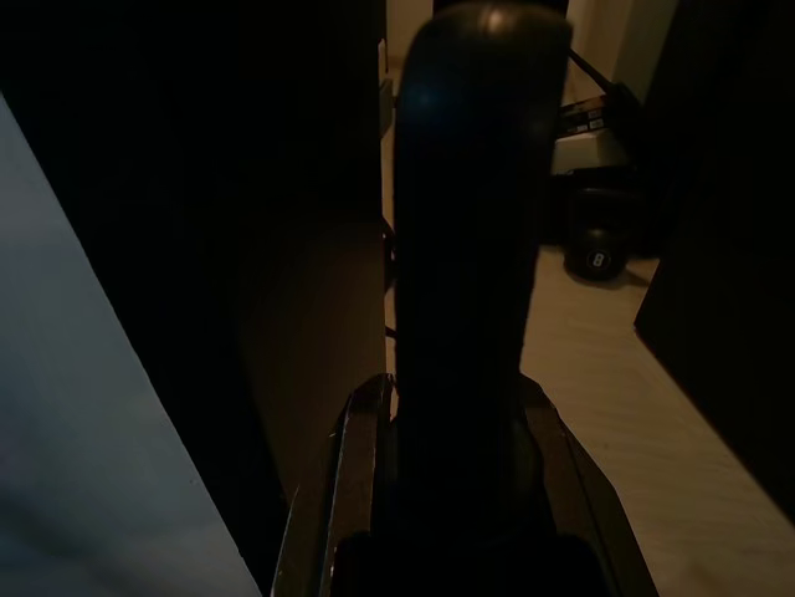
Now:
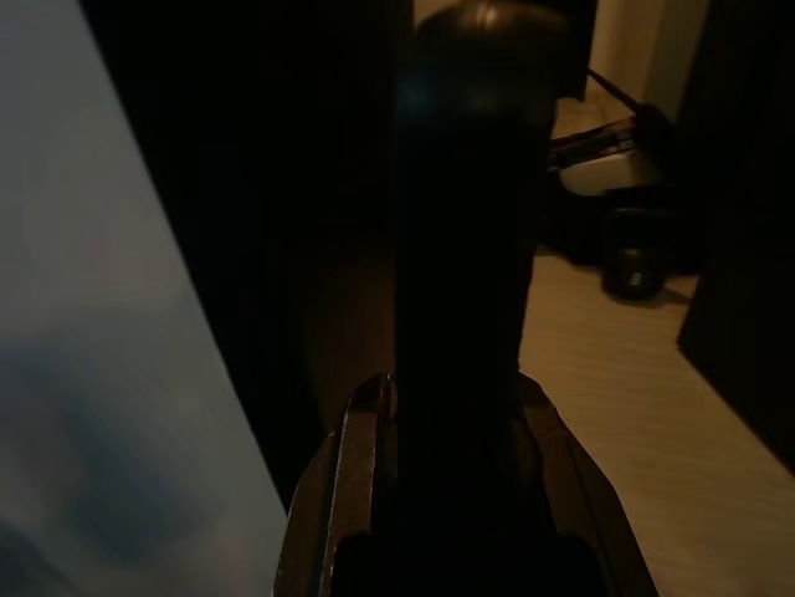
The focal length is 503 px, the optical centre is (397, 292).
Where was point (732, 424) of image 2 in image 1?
[682, 405]
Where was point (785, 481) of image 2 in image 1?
[728, 459]
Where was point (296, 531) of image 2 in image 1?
on the gripper
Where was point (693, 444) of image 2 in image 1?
[646, 424]
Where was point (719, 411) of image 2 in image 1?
[672, 391]
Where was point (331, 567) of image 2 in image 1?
on the gripper
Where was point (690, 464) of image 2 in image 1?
[642, 443]
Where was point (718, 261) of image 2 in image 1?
[680, 246]
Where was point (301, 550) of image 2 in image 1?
on the gripper
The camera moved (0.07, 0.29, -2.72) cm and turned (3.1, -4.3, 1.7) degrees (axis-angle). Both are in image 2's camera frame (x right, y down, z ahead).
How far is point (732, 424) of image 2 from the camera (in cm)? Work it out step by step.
In image 1: (682, 405)
Lens distortion: small
Without the rotation = (682, 405) rotated by (-3.1, 4.3, -1.7) degrees = (743, 431)
Disparity in x = 743 - 732 = 11 px
Pixels from centre = 743 - 397 = 346 px
Depth = (focal length · move right - pixels from centre · move ahead) / disparity = (503 · 0.07 - 346 · (-2.72)) / 11 = (35.21 - (-941.12)) / 11 = 976.33 / 11 = 88.8 cm
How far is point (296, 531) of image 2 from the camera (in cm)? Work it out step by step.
In image 1: it moves with the camera, so can't triangulate
Depth ≈ 6.6 cm
